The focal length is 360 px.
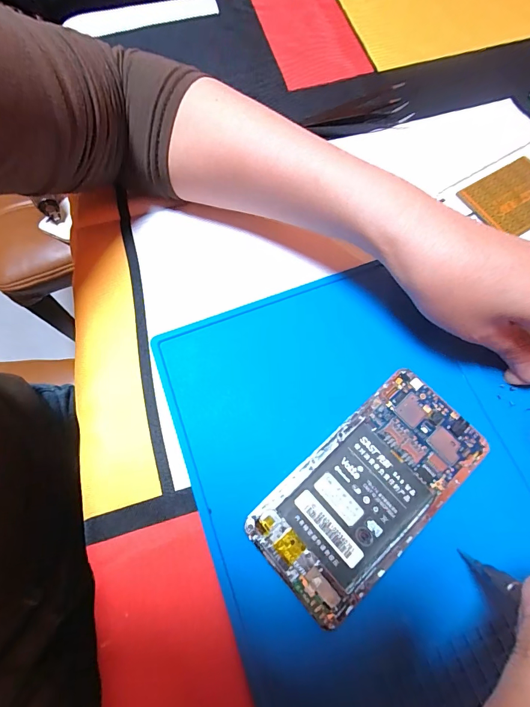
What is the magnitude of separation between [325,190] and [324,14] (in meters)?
0.299

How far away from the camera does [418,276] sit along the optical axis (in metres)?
0.191

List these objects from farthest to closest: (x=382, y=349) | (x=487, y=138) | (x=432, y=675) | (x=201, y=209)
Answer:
(x=487, y=138), (x=201, y=209), (x=382, y=349), (x=432, y=675)

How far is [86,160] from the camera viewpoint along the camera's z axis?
0.220 m

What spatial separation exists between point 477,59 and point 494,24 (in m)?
0.042

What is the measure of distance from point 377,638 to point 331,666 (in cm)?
2.8

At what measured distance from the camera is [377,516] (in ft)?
0.677

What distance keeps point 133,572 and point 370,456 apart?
0.151 metres

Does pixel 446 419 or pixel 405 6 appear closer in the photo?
pixel 446 419

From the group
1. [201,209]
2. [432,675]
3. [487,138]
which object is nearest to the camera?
[432,675]

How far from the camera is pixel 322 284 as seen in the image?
0.860 feet

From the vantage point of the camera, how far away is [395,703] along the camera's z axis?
0.182 m

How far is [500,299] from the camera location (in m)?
0.179

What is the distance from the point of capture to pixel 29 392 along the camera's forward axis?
1.350 feet

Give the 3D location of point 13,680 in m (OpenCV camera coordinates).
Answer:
(-0.223, 0.290, 0.322)

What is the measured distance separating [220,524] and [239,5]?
1.618 ft

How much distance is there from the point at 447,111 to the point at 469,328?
0.774 feet

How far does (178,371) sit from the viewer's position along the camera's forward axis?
0.808ft

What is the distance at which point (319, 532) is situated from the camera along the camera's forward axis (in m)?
0.204

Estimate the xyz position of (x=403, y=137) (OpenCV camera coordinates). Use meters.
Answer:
(0.123, -0.191, 0.321)

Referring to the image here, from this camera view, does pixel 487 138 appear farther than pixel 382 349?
Yes

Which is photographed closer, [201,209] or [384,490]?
[384,490]

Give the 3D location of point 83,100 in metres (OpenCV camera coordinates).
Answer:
(-0.102, -0.143, 0.204)
